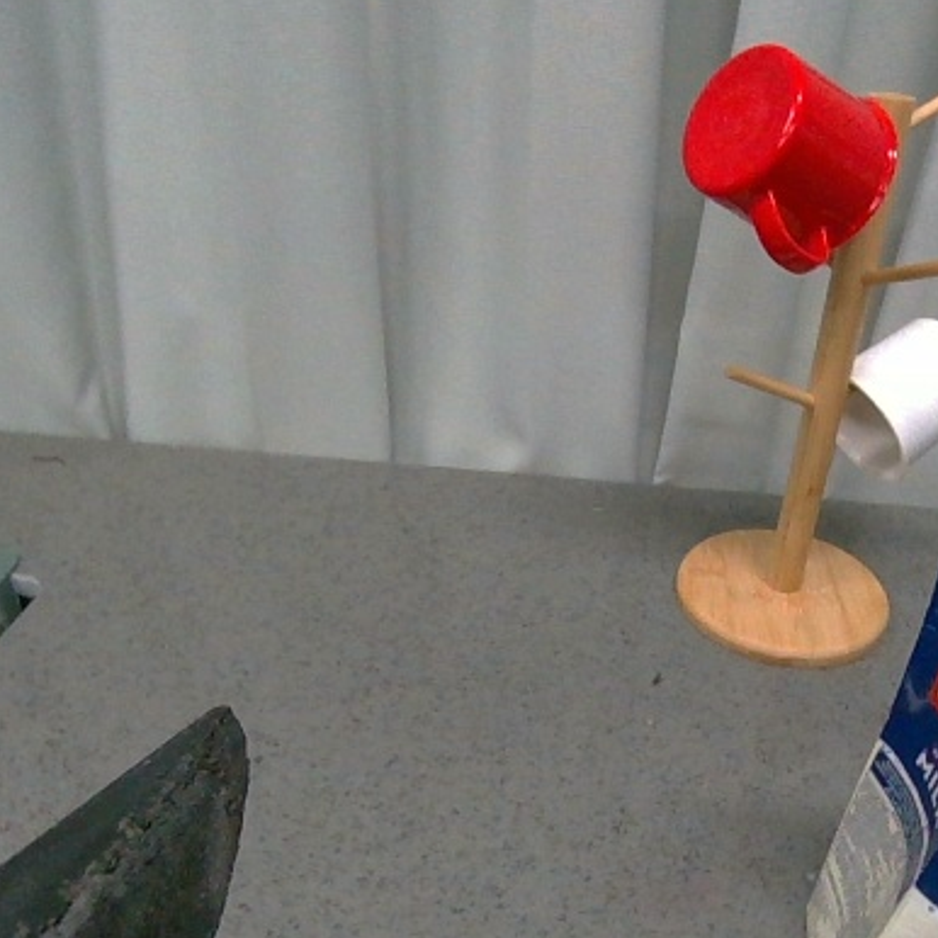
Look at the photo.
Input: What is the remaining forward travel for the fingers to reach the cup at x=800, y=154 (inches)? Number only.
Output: 13.9
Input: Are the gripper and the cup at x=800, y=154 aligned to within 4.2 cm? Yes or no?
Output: no
